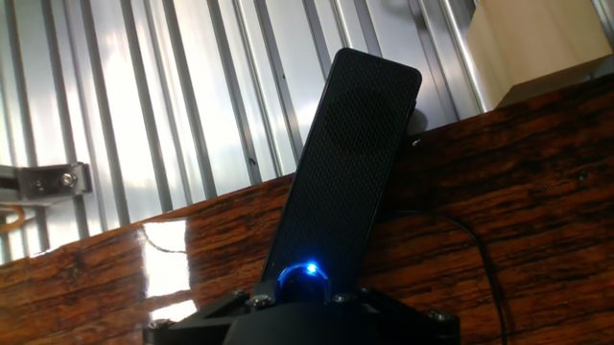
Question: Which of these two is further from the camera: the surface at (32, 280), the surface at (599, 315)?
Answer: The surface at (32, 280)

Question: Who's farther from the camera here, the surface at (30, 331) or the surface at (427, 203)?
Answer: The surface at (30, 331)

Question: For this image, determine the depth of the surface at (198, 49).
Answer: About 378mm

